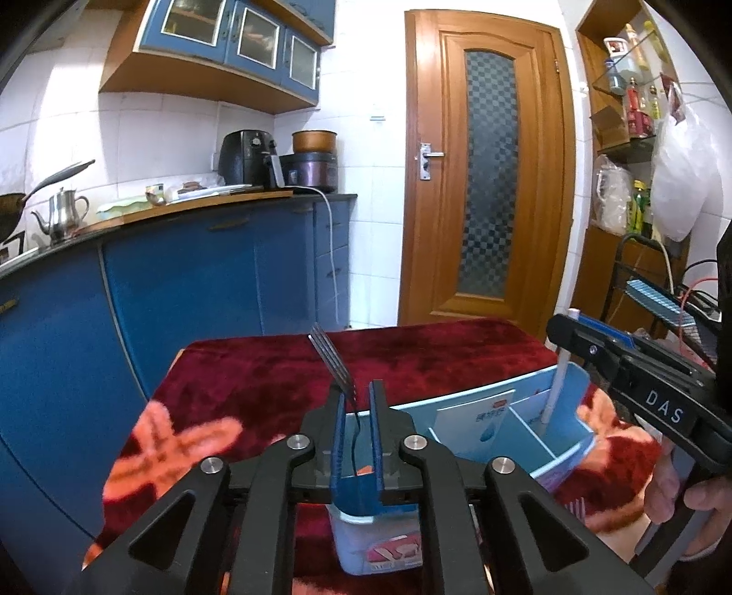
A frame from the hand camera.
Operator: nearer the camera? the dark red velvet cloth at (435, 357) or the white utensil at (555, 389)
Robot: white utensil
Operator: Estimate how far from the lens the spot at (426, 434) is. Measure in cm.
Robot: 14.9
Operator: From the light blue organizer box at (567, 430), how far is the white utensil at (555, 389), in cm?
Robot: 4.0
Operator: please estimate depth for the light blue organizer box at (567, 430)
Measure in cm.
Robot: 16.4
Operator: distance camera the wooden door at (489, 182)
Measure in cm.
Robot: 110.3
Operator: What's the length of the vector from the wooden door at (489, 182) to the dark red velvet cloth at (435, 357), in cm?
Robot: 110.8
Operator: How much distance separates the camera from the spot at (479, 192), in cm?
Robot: 113.4
